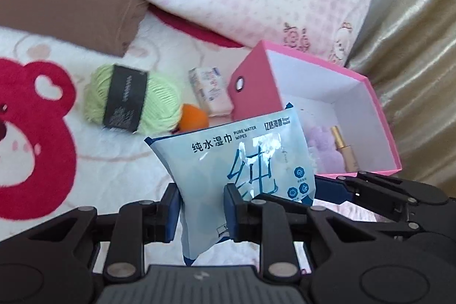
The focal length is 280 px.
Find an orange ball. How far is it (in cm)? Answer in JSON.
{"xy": [194, 117], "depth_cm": 35.9}
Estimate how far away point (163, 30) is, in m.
0.45
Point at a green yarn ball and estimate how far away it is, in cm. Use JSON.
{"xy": [132, 99], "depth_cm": 29.7}
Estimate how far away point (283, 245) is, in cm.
7.1
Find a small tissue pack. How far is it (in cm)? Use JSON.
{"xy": [210, 89], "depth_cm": 41.0}
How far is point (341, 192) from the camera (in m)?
0.19
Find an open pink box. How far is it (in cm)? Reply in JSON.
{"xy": [253, 86], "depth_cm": 37.9}
